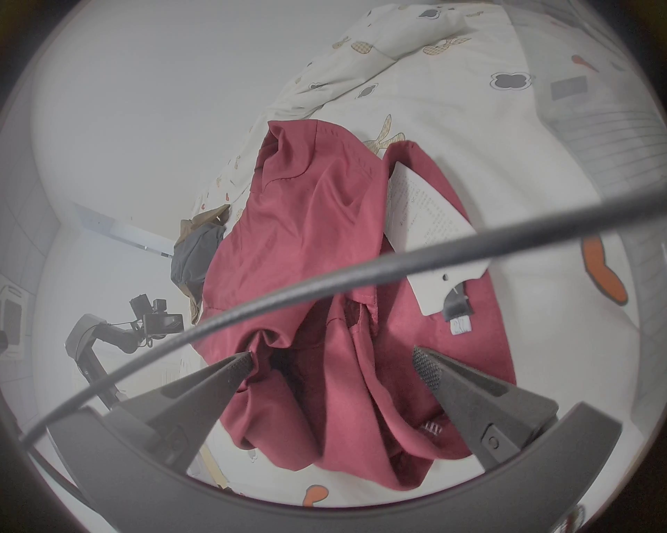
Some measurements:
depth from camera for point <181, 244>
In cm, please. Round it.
Point <181, 244> sits about 58 centimeters away.

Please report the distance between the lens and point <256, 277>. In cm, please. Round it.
24 centimeters, roughly.

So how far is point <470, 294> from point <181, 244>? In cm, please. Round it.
About 84 centimeters, straight-line.

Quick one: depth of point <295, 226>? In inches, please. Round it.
Roughly 9 inches from the viewpoint.

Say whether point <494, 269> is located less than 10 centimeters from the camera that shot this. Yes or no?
yes

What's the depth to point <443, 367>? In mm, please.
Point <443, 367> sits about 61 millimeters away.

